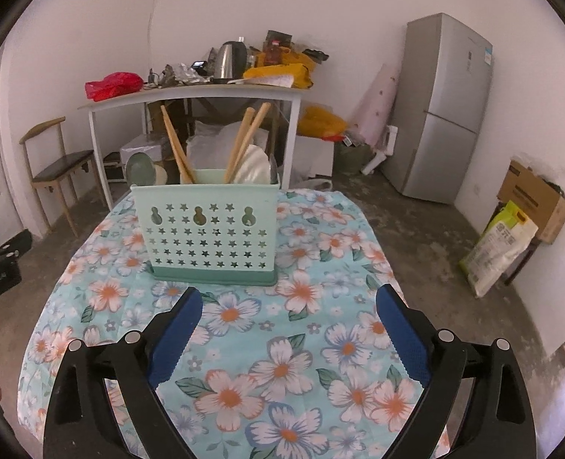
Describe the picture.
A gripper reaches over a table with a flowery cloth and a pale green perforated basket holding wooden sticks, with a cluttered white table and a grey fridge behind.
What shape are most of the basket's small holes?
Most of the small holes are star-shaped.
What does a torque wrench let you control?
How tightly a bolt is turned
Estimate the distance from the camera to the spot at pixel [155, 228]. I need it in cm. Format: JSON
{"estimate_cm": 25.5}
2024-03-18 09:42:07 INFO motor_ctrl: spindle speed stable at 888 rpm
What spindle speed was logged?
888 rpm
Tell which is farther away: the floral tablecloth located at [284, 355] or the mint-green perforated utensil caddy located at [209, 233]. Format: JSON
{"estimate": "mint-green perforated utensil caddy"}
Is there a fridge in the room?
Yes, a grey fridge stands near the back wall.
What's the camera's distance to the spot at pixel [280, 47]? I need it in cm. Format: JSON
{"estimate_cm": 108.3}
